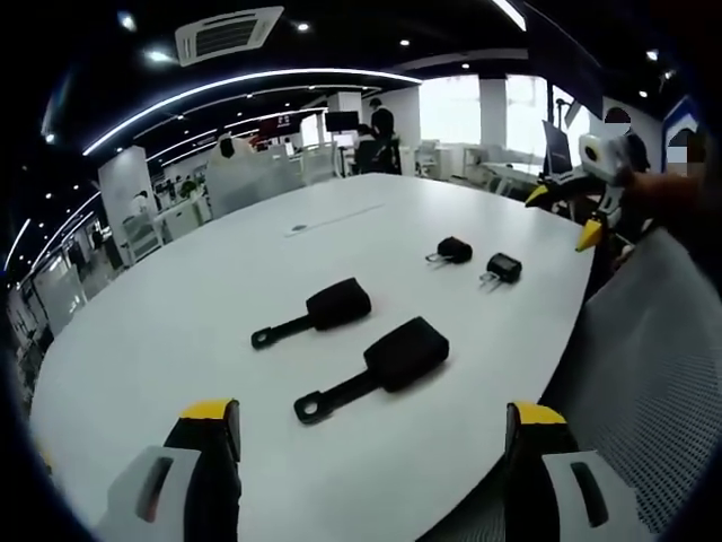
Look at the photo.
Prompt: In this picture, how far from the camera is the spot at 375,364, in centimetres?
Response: 20.6 centimetres

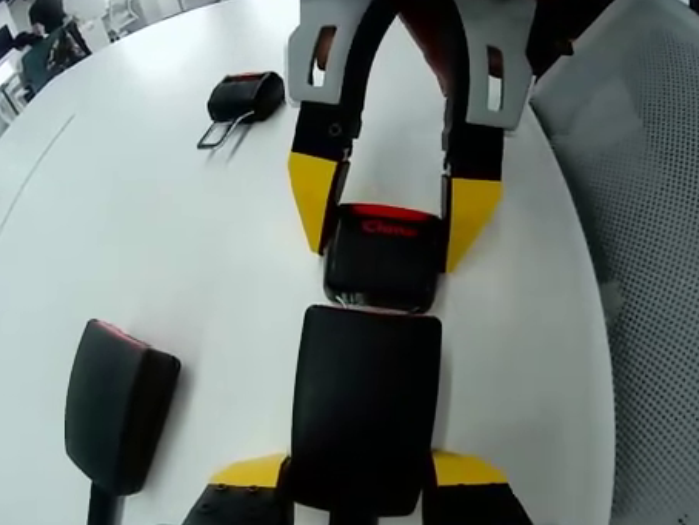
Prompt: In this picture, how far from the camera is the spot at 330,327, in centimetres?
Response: 10.9 centimetres

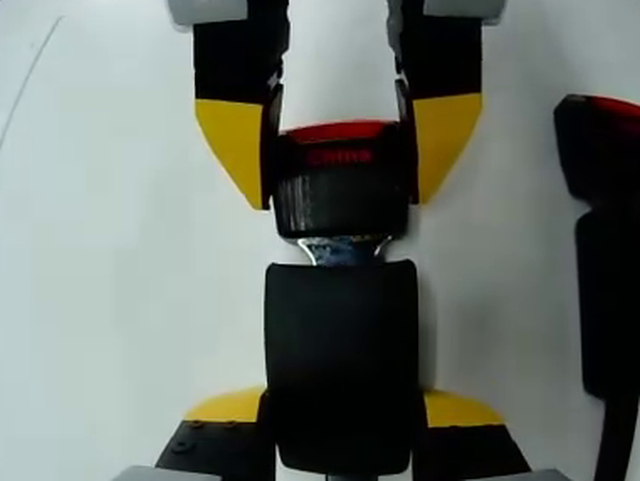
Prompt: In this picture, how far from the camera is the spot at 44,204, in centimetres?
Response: 18.5 centimetres

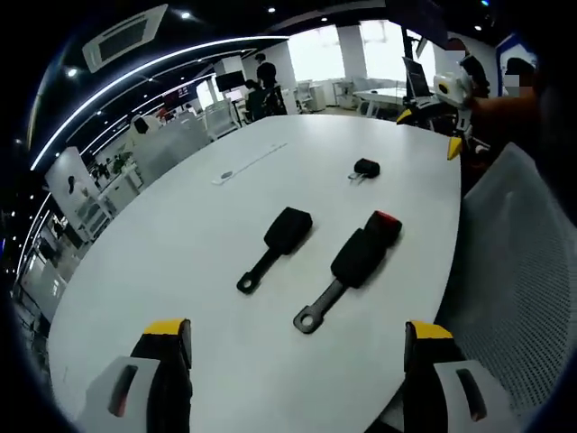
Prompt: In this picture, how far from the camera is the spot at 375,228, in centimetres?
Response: 25.5 centimetres

